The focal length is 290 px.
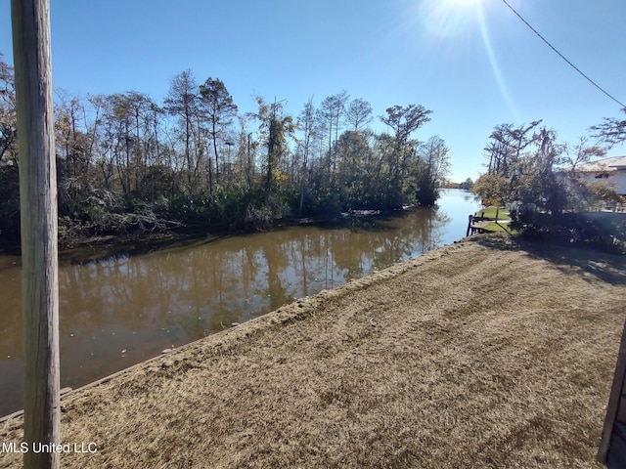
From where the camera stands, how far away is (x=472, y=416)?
2566 millimetres

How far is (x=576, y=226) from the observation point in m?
9.91

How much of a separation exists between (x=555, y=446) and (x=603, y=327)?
3.00 metres

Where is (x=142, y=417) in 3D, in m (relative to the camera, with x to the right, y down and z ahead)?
(-1.53, 1.65, 2.62)

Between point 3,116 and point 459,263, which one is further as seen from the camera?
point 3,116

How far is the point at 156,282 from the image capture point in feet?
26.0

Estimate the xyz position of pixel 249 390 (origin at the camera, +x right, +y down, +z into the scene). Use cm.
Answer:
(-65, 160, 298)

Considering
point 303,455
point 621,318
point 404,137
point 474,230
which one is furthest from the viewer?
point 404,137

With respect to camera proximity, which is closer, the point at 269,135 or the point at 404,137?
the point at 269,135

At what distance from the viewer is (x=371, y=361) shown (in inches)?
136

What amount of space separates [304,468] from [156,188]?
16.2 meters

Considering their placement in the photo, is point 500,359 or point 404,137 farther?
point 404,137

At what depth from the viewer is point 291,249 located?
1230 cm

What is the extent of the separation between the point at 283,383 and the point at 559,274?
7.15 metres

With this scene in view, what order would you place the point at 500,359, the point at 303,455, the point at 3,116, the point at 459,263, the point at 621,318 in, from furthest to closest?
the point at 3,116 > the point at 459,263 > the point at 621,318 > the point at 500,359 > the point at 303,455

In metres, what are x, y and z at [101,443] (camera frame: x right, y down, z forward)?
(-1.71, 1.69, 2.36)

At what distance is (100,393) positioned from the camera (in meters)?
2.92

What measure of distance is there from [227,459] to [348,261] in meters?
8.48

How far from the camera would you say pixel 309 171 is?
70.9 feet

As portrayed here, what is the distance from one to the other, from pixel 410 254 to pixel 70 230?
12982mm

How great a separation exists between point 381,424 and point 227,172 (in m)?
17.6

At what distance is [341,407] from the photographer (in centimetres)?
271

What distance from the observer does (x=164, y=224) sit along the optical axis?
13.4m
